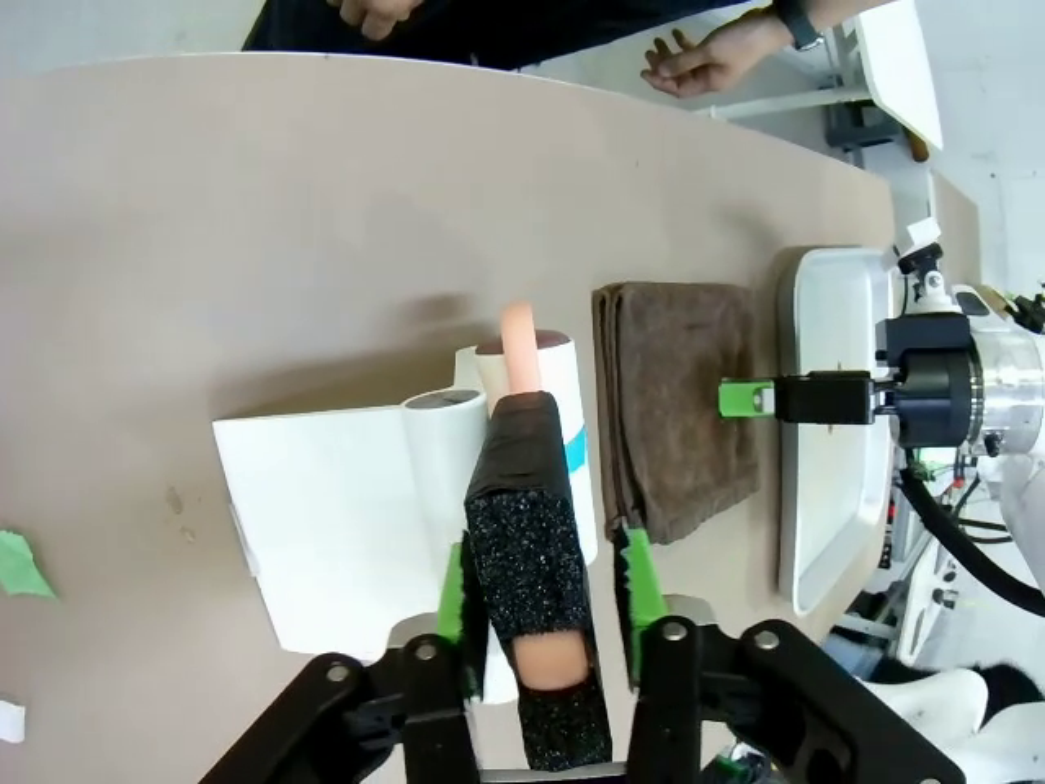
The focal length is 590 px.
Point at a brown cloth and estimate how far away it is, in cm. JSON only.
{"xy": [680, 464], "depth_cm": 37.8}
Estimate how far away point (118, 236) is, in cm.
16.6
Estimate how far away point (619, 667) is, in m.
0.383
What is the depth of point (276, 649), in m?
0.225
